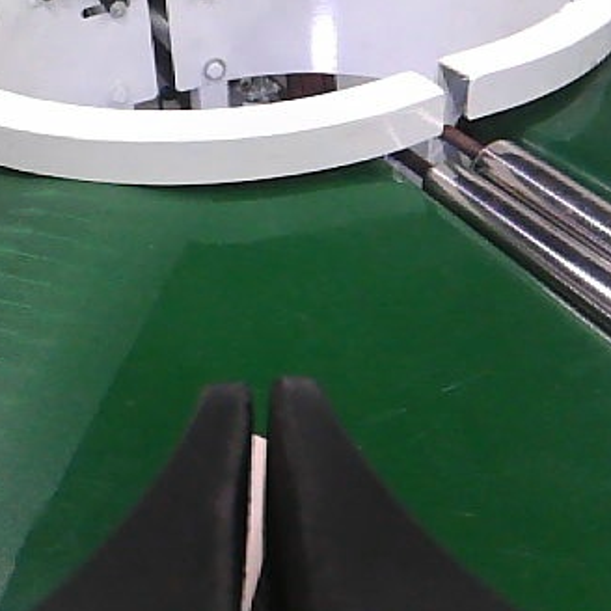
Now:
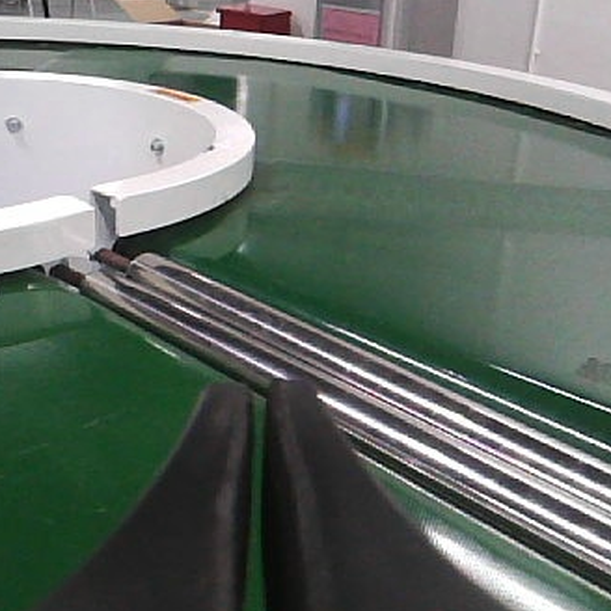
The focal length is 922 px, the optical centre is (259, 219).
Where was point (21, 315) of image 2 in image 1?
[364, 221]
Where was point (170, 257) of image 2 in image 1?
[528, 146]
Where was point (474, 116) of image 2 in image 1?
out of view
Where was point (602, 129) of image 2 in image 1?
out of view
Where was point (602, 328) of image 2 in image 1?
out of view
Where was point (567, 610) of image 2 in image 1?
out of view
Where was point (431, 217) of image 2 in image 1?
out of view
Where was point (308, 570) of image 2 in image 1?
on the gripper
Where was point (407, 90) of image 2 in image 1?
out of view
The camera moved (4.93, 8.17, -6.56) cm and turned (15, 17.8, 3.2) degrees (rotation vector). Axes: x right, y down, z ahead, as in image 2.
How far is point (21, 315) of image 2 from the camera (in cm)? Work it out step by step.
In image 1: (364, 221)
Lens distortion: small
Without the rotation = (364, 221) rotated by (-15, -17.8, -3.2) degrees = (79, 474)
Disparity in y = 474 - 315 = 159 px
Pixels from centre = 474 - 219 = 255 px
Depth = (focal length × move down - pixels from centre × move ahead) / disparity = (922 × 8.17 - 255 × (-6.56)) / 159 = (7532.74 - (-1672.8)) / 159 = 9205.54 / 159 = 57.9 cm
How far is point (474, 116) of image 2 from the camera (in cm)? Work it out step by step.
In image 1: out of view, so can't triangulate
Depth ≈ 122.0 cm
